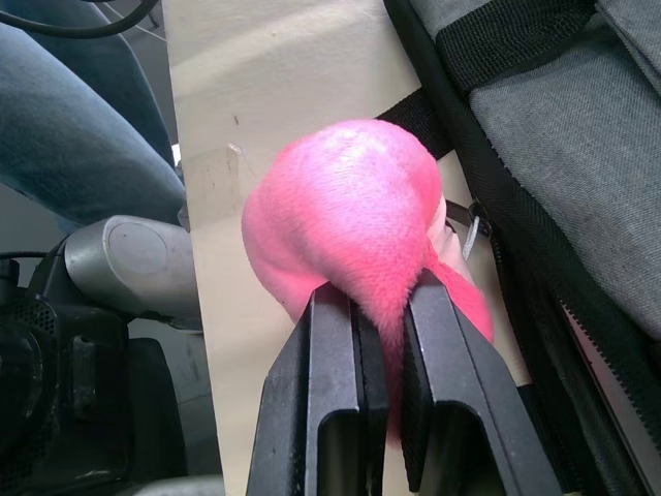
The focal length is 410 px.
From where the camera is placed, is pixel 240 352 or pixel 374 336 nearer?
pixel 374 336

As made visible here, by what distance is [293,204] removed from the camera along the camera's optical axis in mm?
82

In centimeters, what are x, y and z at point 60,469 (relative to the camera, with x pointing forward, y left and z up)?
(24.7, 16.6, -13.7)

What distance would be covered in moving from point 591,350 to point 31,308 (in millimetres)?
320

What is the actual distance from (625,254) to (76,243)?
37.3 cm

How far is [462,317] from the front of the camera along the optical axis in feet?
0.225

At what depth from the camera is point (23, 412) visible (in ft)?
0.758

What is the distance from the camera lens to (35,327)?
264 millimetres

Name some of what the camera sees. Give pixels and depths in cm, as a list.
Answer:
- pink blob (341,207): 7.7 cm

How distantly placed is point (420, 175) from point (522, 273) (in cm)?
7.4

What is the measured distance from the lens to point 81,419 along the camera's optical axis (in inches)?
10.12

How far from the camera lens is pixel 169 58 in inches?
9.12

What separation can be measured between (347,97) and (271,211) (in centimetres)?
13.7

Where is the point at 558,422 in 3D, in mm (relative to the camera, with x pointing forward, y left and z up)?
(129, -72, -56)

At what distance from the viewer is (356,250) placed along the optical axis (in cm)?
7.2

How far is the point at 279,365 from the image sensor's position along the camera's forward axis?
0.217ft

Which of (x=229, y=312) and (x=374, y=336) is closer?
(x=374, y=336)

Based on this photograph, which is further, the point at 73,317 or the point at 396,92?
the point at 73,317
